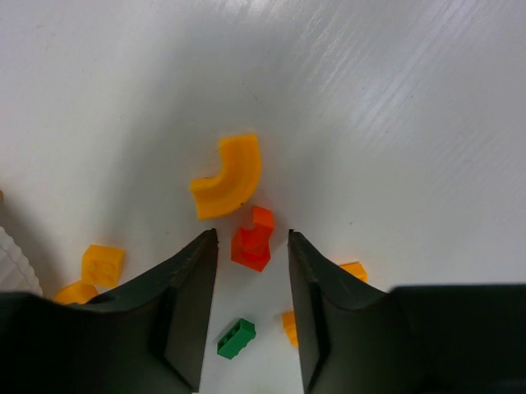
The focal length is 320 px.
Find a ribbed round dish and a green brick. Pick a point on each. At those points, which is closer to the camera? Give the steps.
Ribbed round dish: pixel (17, 274), depth ≈ 12.4 cm
Green brick: pixel (242, 332), depth ≈ 17.5 cm
Comparison: 12.4 < 17.5
Closer: ribbed round dish
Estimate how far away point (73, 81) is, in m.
0.121
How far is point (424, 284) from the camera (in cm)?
17.8
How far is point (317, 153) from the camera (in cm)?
14.1
